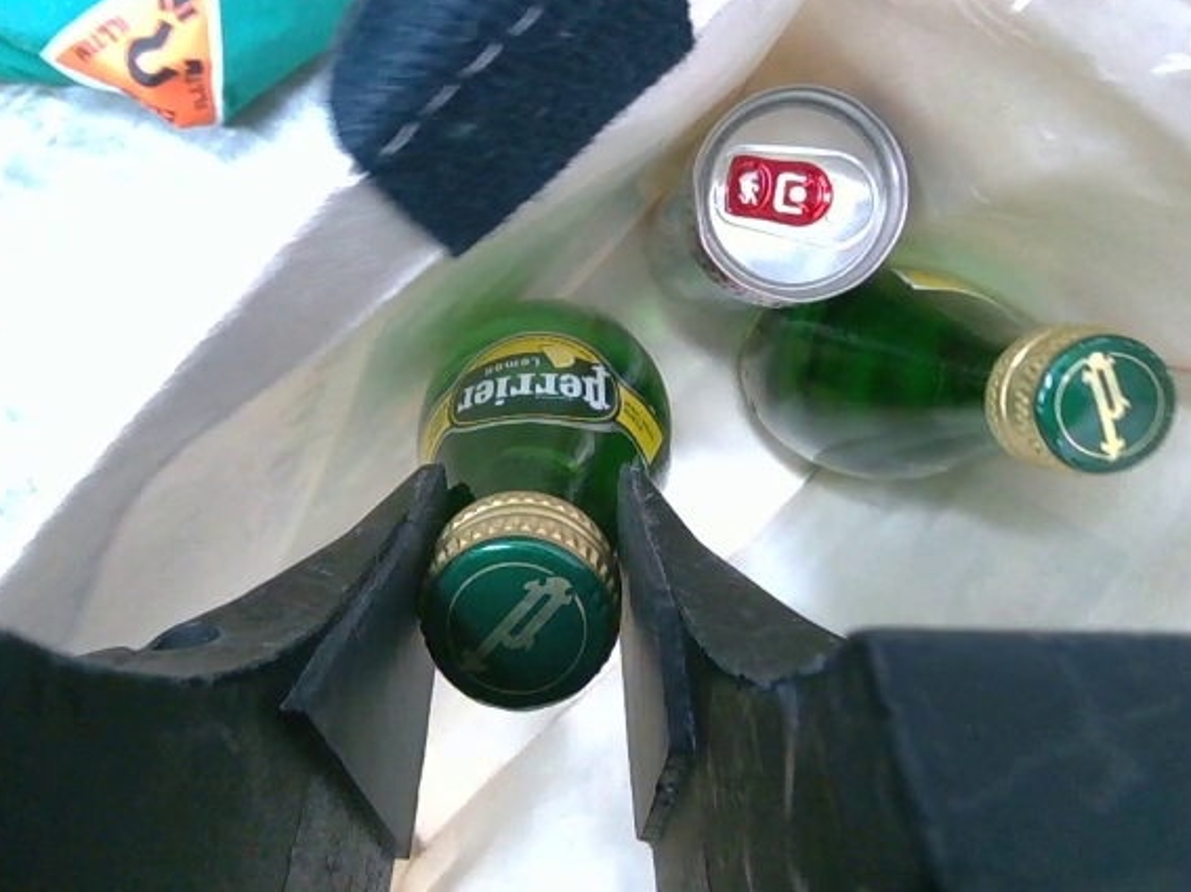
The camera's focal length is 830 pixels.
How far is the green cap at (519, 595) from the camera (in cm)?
11.9
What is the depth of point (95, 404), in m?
0.34
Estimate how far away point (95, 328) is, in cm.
33.8
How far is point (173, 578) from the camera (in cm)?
12.0
